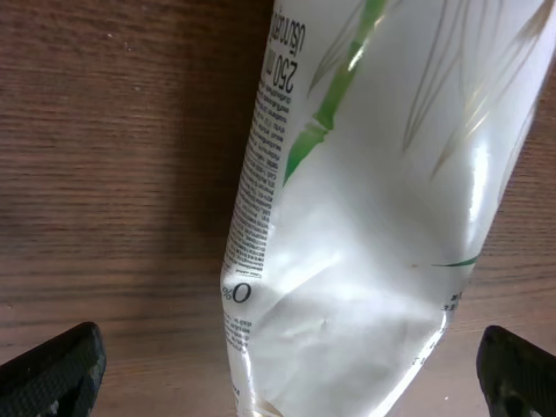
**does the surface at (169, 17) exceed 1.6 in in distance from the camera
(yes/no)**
Yes

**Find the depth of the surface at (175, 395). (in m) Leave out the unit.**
0.162

